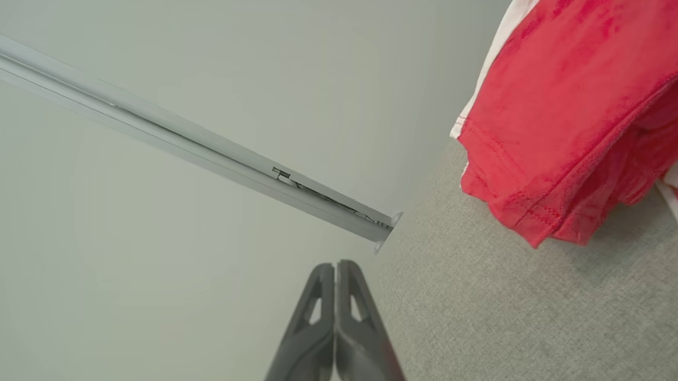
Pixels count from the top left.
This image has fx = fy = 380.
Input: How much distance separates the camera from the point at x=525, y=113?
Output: It's about 21.7 centimetres away.
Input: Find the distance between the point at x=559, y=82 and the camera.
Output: I'd estimate 20.3 centimetres.
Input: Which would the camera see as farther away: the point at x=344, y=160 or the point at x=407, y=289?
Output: It's the point at x=344, y=160.
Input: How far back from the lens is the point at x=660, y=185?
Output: It's 17.5 centimetres away.
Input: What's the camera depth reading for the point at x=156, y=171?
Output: 71.2 centimetres, roughly.
